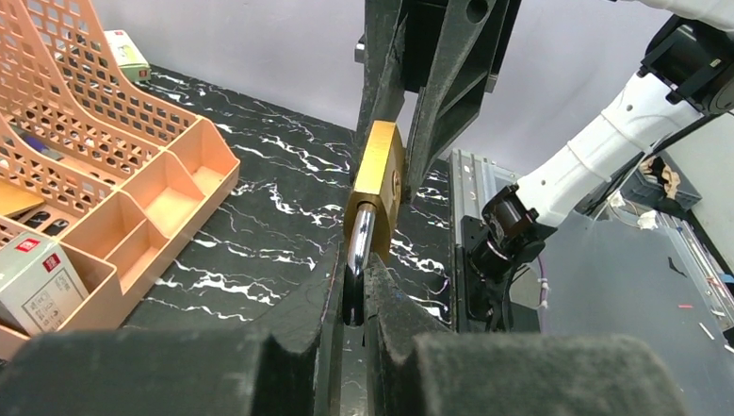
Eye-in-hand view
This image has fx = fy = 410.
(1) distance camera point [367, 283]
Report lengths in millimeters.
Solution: 109mm.
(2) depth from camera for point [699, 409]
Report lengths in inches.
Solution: 22.9in.
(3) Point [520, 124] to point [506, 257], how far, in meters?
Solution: 0.331m.
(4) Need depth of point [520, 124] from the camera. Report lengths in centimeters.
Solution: 78.4cm.
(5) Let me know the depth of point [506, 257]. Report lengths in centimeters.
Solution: 56.6cm.
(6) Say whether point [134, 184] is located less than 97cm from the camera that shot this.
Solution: Yes.
